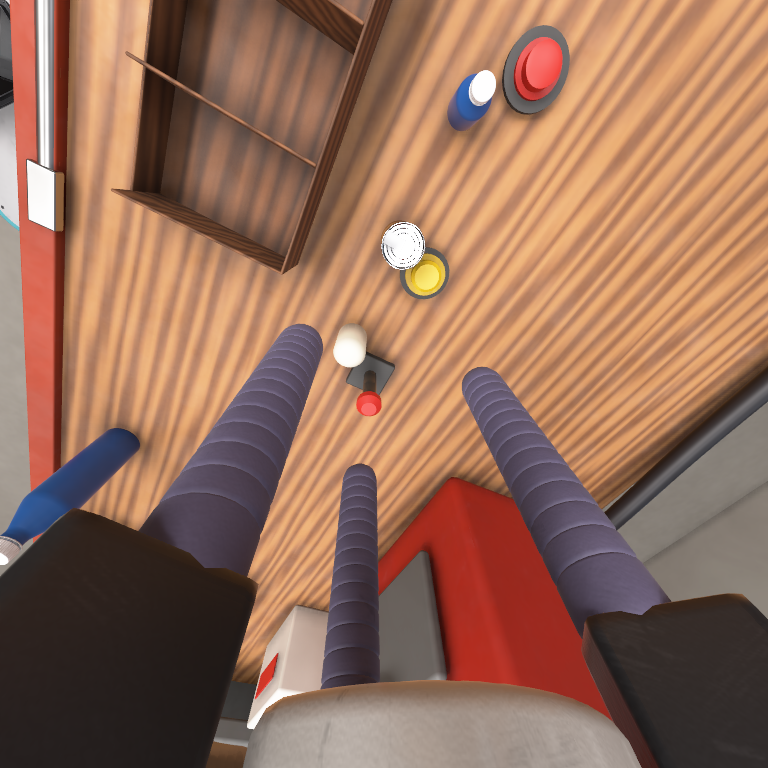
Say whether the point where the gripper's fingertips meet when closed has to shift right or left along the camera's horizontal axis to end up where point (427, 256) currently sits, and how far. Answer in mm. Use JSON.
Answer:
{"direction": "right", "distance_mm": 58}

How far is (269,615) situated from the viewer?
34.43 inches

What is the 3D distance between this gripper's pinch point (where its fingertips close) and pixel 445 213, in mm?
352

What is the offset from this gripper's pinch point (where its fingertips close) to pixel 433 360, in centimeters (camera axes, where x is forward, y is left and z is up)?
(35.8, -8.1, 4.5)

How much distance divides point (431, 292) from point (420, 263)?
0.045 m

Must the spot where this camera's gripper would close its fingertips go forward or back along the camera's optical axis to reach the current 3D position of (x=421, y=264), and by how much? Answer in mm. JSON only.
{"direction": "forward", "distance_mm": 258}

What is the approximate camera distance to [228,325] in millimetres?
463

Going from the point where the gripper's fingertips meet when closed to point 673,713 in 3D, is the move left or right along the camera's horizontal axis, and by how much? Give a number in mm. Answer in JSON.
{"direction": "right", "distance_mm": 40}

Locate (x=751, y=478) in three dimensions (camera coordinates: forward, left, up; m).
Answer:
(1.843, -2.197, -0.565)

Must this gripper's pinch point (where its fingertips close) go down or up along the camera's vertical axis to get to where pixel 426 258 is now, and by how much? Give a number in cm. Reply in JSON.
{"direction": "up", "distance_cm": 17.3}

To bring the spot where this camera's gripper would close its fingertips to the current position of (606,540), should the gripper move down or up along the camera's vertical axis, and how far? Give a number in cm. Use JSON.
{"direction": "down", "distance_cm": 2.3}

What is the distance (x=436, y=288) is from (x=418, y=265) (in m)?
0.044

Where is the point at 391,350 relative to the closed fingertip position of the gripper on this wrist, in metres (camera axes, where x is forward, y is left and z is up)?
(0.348, -0.013, 0.061)

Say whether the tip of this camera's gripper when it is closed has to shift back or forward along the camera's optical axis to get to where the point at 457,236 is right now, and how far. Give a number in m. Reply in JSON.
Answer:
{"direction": "forward", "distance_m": 0.270}

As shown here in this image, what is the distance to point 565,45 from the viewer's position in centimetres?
31.6

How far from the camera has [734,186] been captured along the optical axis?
0.389 meters

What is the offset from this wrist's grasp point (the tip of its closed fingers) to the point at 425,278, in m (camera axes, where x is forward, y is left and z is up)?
(0.265, -0.056, 0.146)

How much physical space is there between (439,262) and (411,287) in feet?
0.158

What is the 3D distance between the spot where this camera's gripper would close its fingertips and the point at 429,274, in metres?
0.308

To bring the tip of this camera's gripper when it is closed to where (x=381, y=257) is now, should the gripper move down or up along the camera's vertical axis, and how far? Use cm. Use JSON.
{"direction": "up", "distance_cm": 18.0}
